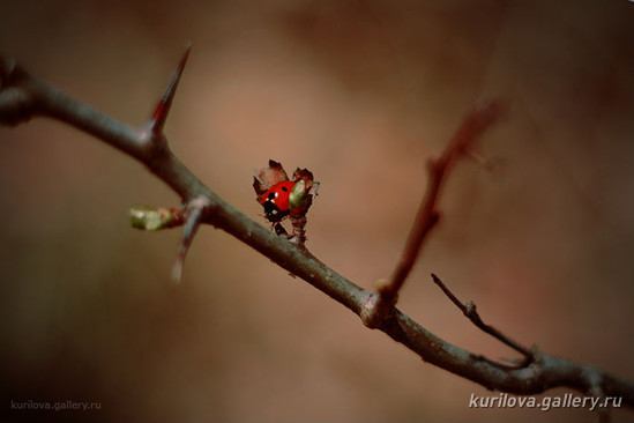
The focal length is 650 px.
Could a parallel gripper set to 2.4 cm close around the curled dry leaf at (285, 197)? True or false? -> True
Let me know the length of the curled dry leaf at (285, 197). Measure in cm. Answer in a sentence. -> In real life, the curled dry leaf at (285, 197) is about 1.5 cm long.
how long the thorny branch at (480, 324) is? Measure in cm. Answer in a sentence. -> The span of the thorny branch at (480, 324) along its longest direction is 2.2 cm.
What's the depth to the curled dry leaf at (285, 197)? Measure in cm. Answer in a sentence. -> The distance between the lens and the curled dry leaf at (285, 197) is 11.1 cm.
